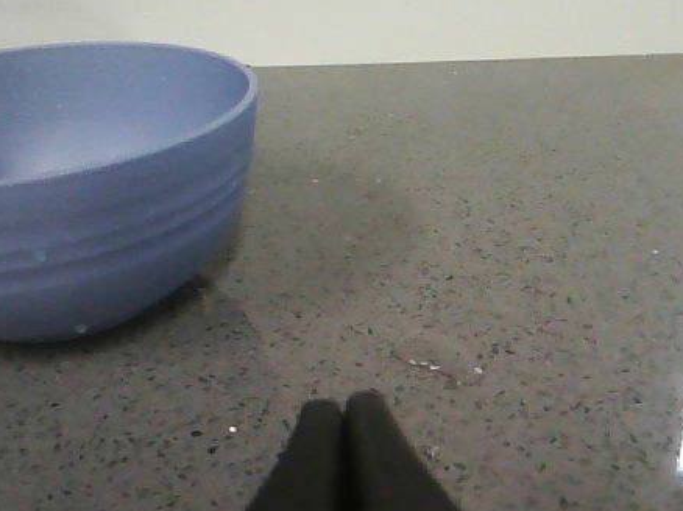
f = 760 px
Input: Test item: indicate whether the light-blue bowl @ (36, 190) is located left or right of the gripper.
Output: Left
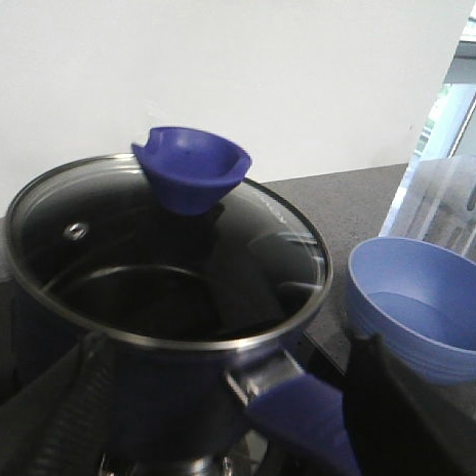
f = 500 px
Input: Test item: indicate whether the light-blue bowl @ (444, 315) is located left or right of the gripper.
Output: Right
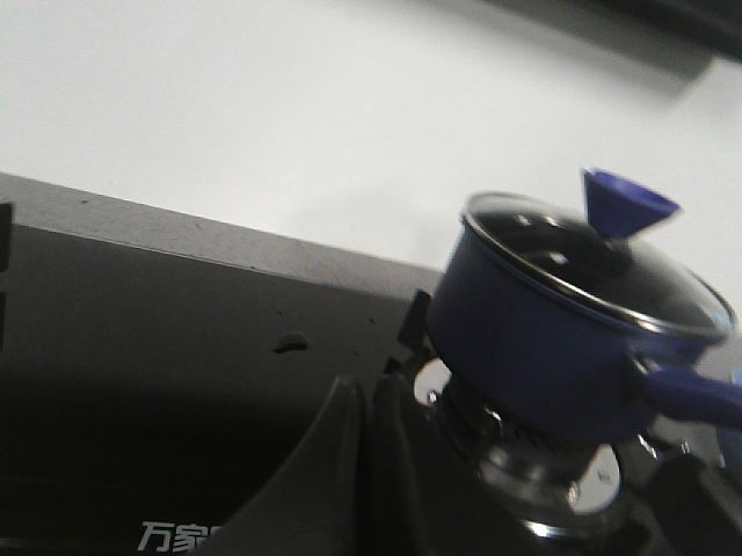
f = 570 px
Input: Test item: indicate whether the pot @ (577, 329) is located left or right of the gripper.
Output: Right
